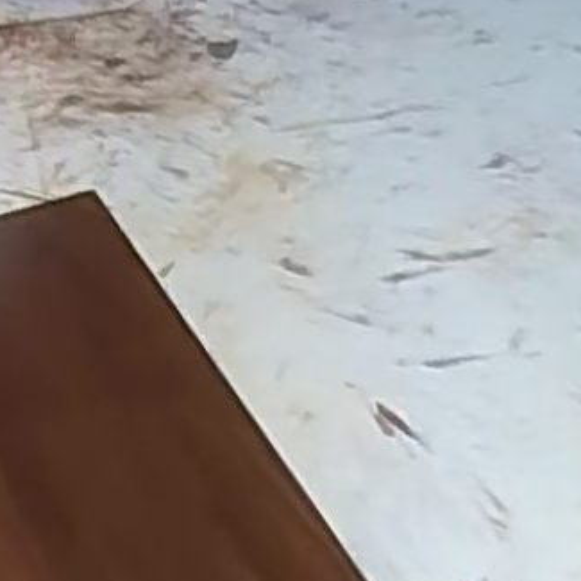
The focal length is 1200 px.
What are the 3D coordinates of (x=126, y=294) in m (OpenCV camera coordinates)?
(-0.088, 0.002, 0.638)

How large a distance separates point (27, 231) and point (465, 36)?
0.382 m

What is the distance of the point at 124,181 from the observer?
2.401 feet

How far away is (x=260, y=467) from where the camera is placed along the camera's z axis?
0.564 m

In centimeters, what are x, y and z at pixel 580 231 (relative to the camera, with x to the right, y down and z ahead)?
(17.1, -3.5, 73.7)

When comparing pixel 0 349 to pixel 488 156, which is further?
pixel 488 156

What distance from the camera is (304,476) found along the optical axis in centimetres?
57.6

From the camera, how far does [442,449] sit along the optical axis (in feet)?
1.983

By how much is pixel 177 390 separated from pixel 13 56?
35.2cm

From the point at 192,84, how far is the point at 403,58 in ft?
0.513

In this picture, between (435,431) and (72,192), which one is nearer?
(435,431)

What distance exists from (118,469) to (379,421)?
0.446 feet

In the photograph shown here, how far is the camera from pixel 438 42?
0.887m

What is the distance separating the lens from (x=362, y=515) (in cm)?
56.3

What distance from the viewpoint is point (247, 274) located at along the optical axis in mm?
684

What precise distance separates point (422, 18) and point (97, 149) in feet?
0.935

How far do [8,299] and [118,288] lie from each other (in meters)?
0.059

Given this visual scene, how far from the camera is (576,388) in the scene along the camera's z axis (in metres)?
0.639

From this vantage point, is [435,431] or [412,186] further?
[412,186]

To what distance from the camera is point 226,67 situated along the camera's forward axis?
0.846 meters

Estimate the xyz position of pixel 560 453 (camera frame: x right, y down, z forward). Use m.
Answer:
(0.131, 0.079, 0.604)

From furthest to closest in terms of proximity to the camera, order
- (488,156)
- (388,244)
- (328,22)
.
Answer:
(328,22) > (488,156) > (388,244)

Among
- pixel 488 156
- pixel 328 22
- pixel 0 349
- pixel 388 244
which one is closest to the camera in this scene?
pixel 0 349
